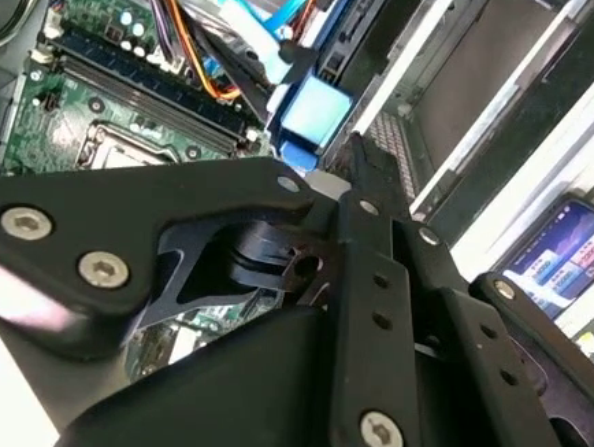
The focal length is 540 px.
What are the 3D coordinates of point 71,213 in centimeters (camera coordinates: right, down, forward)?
(-3.2, -0.2, 7.9)

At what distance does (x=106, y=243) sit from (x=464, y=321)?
0.195 feet

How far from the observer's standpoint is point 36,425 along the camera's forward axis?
6.7 cm

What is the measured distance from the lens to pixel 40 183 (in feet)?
0.266

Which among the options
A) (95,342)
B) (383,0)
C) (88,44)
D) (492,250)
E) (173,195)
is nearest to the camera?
(95,342)

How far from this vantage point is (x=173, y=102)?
0.356 metres

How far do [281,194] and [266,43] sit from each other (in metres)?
0.085

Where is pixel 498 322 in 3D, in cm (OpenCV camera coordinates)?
(3.7, 1.8, 9.7)

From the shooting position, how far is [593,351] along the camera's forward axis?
5.337ft

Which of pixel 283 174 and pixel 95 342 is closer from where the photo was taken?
pixel 95 342

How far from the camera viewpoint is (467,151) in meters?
0.229

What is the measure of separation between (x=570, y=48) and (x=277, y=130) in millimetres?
127

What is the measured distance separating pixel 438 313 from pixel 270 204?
0.124 ft

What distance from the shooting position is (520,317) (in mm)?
109

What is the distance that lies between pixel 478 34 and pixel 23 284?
1.060 feet

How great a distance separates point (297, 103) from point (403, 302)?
0.522 feet

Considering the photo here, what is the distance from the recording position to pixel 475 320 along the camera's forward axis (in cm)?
9.4

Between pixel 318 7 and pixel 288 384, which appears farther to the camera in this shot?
pixel 318 7

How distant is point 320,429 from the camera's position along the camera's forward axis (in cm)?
6.5

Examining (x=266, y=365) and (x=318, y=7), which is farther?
(x=318, y=7)

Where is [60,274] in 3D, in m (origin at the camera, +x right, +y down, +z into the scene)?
(-0.030, 0.006, 0.069)

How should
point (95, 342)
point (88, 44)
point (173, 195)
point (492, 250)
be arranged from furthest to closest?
point (492, 250) → point (88, 44) → point (173, 195) → point (95, 342)

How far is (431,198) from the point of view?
241 mm
